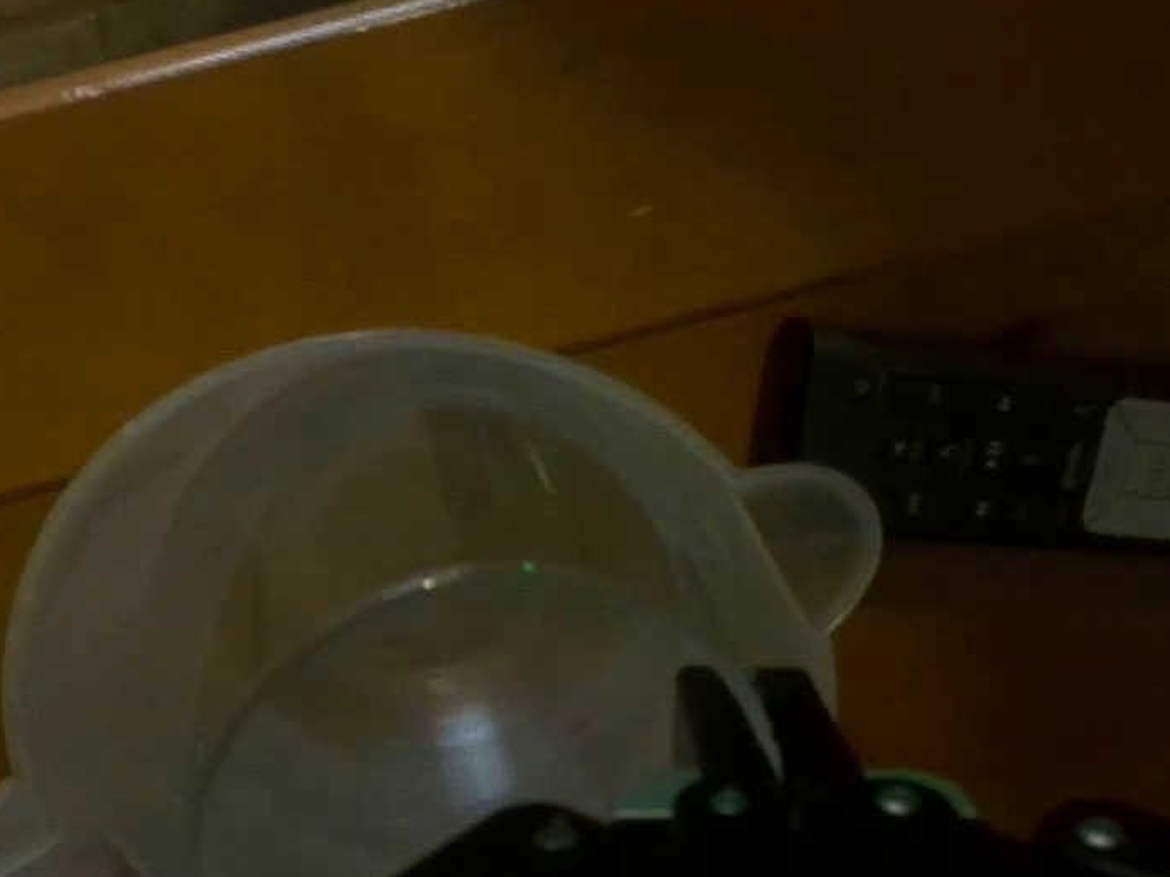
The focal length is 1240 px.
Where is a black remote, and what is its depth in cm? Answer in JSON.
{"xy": [1142, 461], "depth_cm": 29.7}
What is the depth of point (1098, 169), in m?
0.301
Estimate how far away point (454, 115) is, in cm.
28.2
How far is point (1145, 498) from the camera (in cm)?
30.1
